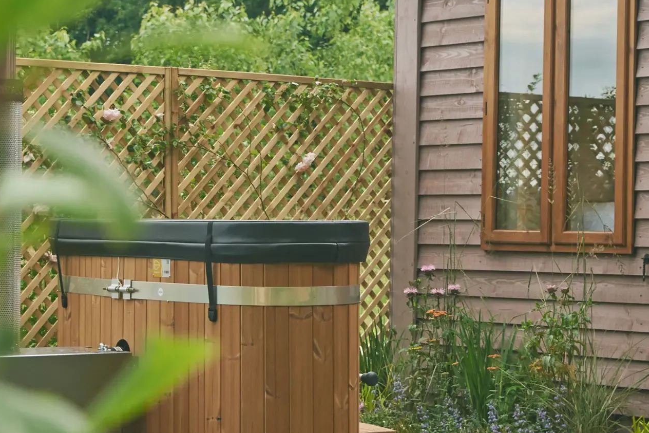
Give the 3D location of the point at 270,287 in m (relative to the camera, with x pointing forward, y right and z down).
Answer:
(4.13, -0.19, 0.25)

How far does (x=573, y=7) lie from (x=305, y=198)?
183cm

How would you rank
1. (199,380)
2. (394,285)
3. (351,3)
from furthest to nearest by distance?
(351,3), (394,285), (199,380)

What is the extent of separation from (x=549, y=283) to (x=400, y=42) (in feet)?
5.65

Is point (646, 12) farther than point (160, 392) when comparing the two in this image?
Yes

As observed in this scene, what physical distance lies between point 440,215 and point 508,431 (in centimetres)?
165

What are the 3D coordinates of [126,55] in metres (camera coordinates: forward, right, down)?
(0.32, -0.05, -0.04)

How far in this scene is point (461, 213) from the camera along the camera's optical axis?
6.45 m

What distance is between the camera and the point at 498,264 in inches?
245

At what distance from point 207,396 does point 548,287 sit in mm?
2214

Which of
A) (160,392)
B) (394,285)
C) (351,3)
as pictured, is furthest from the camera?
(351,3)

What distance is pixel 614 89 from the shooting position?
5.72m

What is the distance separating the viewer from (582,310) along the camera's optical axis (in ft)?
18.0

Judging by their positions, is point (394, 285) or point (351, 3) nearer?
point (394, 285)

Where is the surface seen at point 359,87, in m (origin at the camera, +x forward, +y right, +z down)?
(6.75, 0.20, -0.75)

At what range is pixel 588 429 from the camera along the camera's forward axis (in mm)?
5192

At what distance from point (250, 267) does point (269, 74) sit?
7.57 ft

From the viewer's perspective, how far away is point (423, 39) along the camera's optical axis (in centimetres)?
667

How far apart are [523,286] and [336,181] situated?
1292 mm

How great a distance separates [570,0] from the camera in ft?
19.4

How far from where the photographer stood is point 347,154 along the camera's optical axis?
674cm

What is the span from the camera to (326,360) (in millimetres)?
4262

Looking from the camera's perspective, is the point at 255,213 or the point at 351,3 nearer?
the point at 255,213
